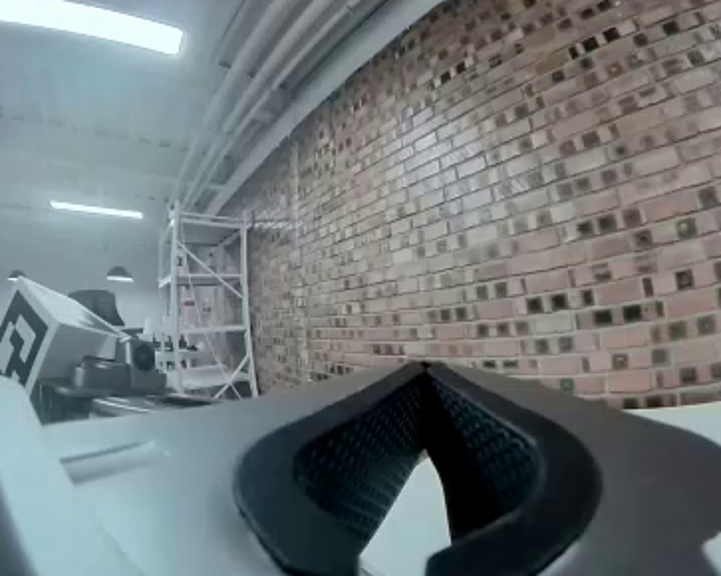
> Which is further into the scene, point [263, 122] or point [285, 10]?
A: point [285, 10] B: point [263, 122]
B
> Of point [279, 364] and point [622, 322], which has the smaller depth?
A: point [279, 364] B: point [622, 322]
B
> Tell me how far into the scene point [688, 368] sits, measured from the camera.
A: 86.7cm B: 46.1cm
B
> how far apart point [688, 368] and point [622, 322]
A: 8.9cm B: 20.5cm C: 31.0cm D: 13.5cm
B
> i need the depth for point [527, 277]
A: 78.8cm B: 41.4cm
A
> what depth is point [690, 118] at
A: 22.0cm B: 36.6cm C: 13.2cm
B
